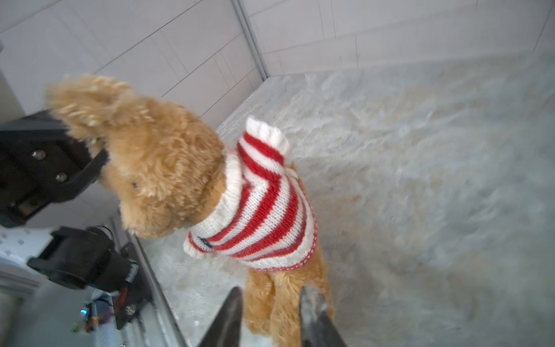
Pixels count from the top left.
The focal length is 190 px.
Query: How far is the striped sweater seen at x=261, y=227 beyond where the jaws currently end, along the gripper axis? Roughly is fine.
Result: 4 cm.
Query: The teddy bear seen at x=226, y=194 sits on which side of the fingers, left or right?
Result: Left.
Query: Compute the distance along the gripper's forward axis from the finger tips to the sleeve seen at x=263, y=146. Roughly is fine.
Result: 7 cm.
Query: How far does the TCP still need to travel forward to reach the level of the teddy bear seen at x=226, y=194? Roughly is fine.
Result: 5 cm.
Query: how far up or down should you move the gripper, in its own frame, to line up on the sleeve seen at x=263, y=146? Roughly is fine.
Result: Up by 5 cm.
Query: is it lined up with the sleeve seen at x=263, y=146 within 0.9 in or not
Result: Nope.
